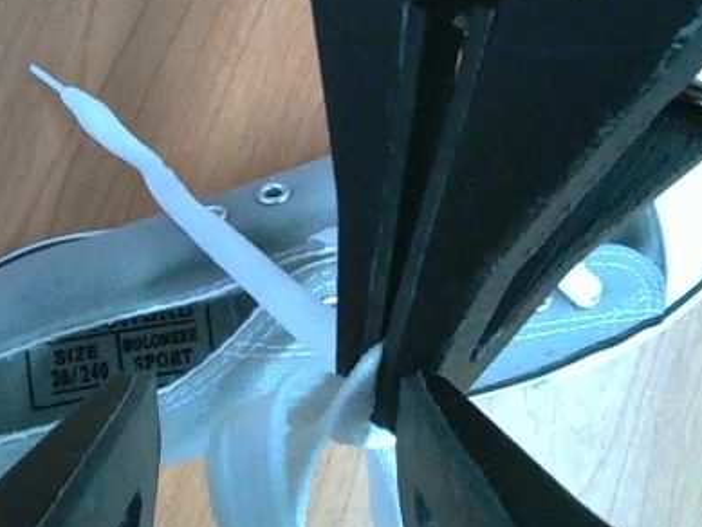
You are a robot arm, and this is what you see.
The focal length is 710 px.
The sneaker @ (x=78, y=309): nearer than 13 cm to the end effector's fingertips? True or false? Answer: true
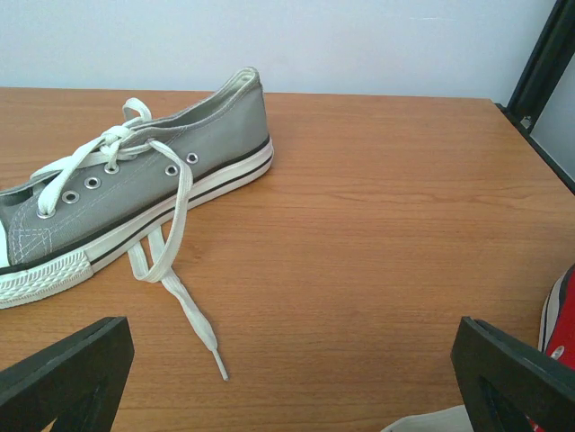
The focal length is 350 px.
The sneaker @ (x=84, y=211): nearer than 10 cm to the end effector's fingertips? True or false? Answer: false
